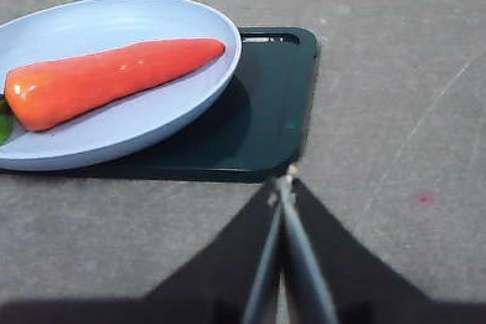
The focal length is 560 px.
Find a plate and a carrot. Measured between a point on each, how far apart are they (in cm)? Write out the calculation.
Plate: pixel (108, 20), depth ≈ 43.6 cm
Carrot: pixel (47, 92), depth ≈ 31.9 cm
Difference across the image ≈ 5.4 cm
Depth difference = 43.6 - 31.9 = 11.7 cm
Total distance = √(difference across the image² + depth difference²) = √(5.4² + 11.7²) = 12.9 cm
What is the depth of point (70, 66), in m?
0.335
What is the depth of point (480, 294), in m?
0.236
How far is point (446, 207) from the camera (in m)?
0.277
